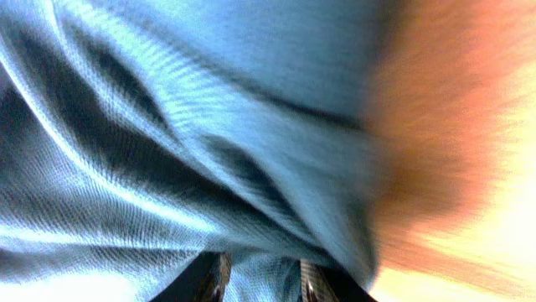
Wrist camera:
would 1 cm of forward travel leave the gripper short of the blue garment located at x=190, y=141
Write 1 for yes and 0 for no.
1
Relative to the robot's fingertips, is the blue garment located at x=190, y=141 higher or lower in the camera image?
Higher.
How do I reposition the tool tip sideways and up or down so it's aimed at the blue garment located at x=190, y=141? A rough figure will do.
3 cm left / 3 cm up.
